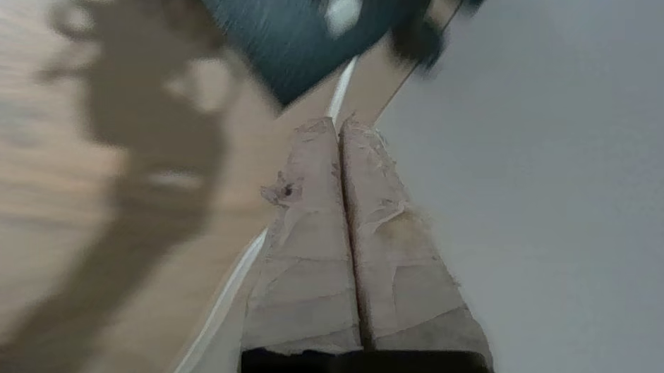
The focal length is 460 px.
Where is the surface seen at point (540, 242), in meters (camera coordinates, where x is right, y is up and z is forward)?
(0.203, -0.054, 0.463)

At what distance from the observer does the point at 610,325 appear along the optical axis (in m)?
0.406

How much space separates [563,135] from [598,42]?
0.330ft

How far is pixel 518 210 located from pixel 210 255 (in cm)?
40.3

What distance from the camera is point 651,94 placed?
426 mm

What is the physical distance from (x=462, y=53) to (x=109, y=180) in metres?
0.456

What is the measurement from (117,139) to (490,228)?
0.414 metres

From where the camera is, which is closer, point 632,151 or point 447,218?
point 632,151

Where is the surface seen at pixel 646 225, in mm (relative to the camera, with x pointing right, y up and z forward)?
(266, -33, 406)

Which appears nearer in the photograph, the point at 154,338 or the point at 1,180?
the point at 1,180

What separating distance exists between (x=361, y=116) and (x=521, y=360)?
35.1 cm

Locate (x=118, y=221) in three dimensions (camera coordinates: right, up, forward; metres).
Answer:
(-0.258, -0.043, 0.532)

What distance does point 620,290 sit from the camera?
1.338 ft

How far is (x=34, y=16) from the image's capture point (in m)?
0.376

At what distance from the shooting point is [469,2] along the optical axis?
0.595 m

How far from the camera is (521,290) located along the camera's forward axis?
46.4 centimetres

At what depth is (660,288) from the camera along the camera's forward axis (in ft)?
1.276

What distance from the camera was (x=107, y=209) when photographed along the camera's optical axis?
0.516m

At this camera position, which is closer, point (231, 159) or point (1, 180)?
point (1, 180)

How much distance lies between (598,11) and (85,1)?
1.667 ft

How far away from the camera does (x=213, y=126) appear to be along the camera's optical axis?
1.731 ft
